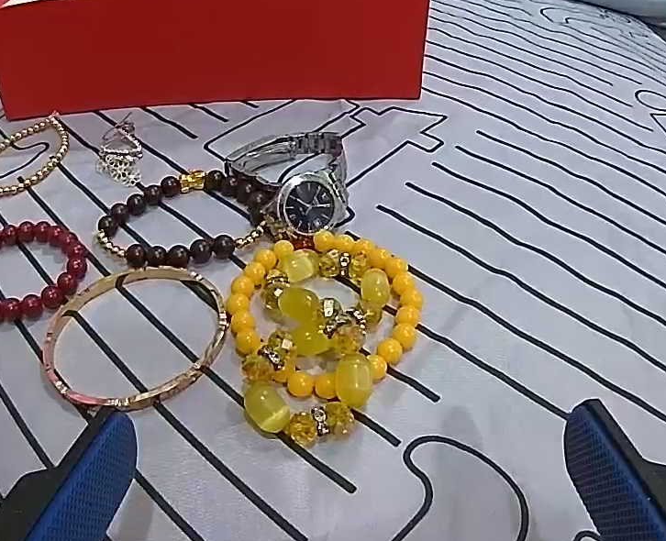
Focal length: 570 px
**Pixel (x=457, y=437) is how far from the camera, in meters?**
0.149

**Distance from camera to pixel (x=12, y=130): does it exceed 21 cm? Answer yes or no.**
Yes.

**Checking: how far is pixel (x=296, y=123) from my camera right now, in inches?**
10.3

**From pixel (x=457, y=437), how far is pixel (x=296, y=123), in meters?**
0.169

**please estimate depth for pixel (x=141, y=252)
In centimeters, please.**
19.4

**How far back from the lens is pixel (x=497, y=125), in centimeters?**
26.1

